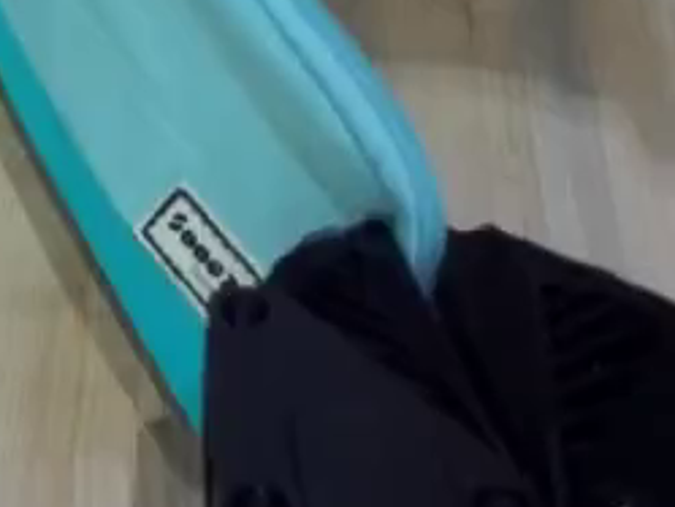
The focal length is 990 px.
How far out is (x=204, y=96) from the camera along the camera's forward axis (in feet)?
0.679

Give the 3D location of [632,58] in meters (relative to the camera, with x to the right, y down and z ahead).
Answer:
(0.097, -0.066, 0.345)

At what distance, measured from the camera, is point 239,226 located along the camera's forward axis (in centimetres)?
21.4

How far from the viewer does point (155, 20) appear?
0.681ft

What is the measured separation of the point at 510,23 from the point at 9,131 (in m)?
0.171

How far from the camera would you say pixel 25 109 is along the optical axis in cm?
25.1

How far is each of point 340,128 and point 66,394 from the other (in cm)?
11.2

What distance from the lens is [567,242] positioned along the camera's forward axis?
310 mm

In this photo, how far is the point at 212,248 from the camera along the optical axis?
0.217 m

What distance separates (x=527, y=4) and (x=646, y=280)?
0.334 ft

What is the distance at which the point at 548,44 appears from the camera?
0.339 m

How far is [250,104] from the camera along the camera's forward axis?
0.671 ft

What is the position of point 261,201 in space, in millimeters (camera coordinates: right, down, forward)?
(-16, -11, 211)

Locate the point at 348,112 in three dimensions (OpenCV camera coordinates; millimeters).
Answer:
(2, -28, 197)

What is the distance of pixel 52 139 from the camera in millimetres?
234

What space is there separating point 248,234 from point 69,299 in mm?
79
